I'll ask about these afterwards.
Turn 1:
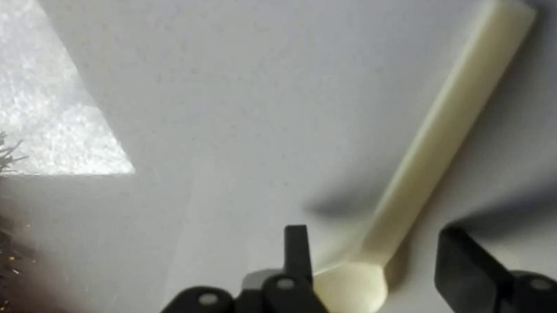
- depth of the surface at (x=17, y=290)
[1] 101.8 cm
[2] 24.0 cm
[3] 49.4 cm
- 2
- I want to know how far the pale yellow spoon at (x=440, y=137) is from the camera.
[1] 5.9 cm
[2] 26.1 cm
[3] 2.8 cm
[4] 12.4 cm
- 4
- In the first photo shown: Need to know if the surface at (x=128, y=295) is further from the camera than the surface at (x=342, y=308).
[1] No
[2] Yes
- 2
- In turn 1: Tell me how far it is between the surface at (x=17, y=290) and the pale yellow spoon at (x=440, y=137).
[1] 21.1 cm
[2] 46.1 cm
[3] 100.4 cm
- 1
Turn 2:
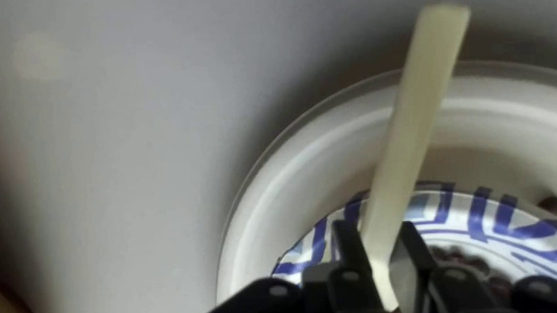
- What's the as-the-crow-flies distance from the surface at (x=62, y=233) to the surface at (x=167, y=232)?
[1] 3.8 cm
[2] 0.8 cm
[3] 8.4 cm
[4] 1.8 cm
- 3
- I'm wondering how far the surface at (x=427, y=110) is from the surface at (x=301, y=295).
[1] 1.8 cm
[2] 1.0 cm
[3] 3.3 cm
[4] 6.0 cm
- 4
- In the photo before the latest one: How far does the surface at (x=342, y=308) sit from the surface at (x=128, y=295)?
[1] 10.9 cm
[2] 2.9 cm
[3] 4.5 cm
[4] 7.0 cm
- 1
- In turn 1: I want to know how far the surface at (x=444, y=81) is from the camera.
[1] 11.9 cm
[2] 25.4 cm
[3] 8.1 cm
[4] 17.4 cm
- 1
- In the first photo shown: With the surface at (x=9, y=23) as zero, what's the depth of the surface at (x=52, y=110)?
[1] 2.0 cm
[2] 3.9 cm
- 1
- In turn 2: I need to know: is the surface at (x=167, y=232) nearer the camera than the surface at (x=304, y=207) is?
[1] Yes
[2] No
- 2
